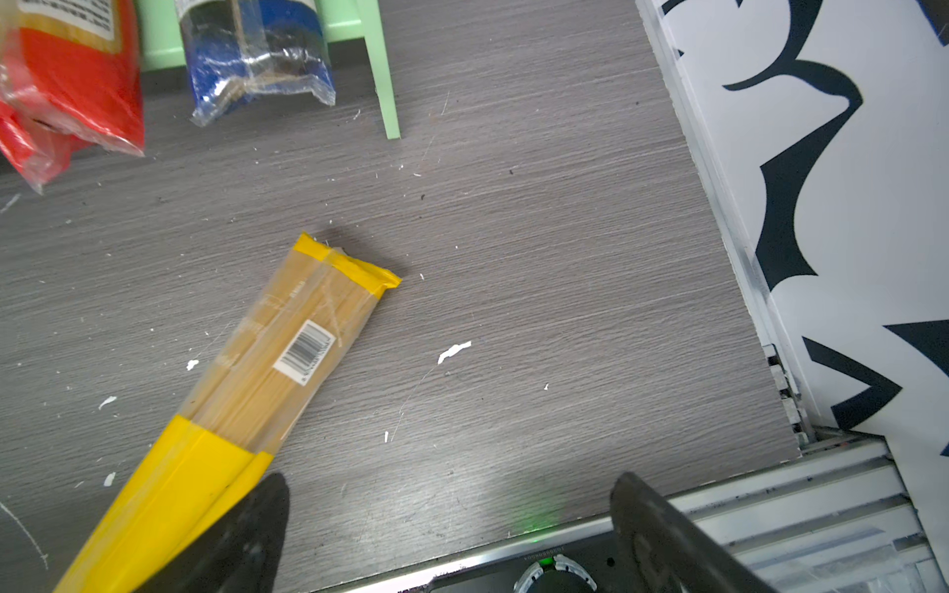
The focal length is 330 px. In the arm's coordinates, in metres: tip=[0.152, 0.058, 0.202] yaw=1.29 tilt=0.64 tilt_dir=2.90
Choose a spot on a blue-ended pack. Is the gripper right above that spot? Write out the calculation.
Blue-ended pack: pixel (255, 46)
Spot straight below the gripper: (456, 400)
Error right in the image ≈ -0.106 m
Error up in the image ≈ 0.189 m
Image right, in the arm's axes = (cos(yaw), sin(yaw)) = (cos(1.29), sin(1.29)) = (0.277, 0.961)
Image up, in the arm's axes = (-sin(yaw), cos(yaw)) = (-0.961, 0.277)
Move = error right × image right + error up × image up = -0.106 × (0.277, 0.961) + 0.189 × (-0.961, 0.277) = (-0.211, -0.050) m
Goal = tip + move = (0.152, 0.058) + (-0.211, -0.050) = (-0.059, 0.008) m
Length of the move = √((-0.211)² + (-0.050)²) = 0.217 m
Lined up (within 0.02 m)? 0.217 ≥ 0.02, so no
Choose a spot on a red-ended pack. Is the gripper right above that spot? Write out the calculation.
Red-ended pack: pixel (70, 91)
Spot straight below the gripper: (456, 400)
Error right in the image ≈ -0.189 m
Error up in the image ≈ 0.158 m
Image right, in the arm's axes = (cos(yaw), sin(yaw)) = (cos(1.29), sin(1.29)) = (0.277, 0.961)
Image up, in the arm's axes = (-sin(yaw), cos(yaw)) = (-0.961, 0.277)
Move = error right × image right + error up × image up = -0.189 × (0.277, 0.961) + 0.158 × (-0.961, 0.277) = (-0.204, -0.138) m
Goal = tip + move = (0.152, 0.058) + (-0.204, -0.138) = (-0.052, -0.080) m
Length of the move = √((-0.204)² + (-0.138)²) = 0.246 m
Lined up (within 0.02 m)? 0.246 ≥ 0.02, so no
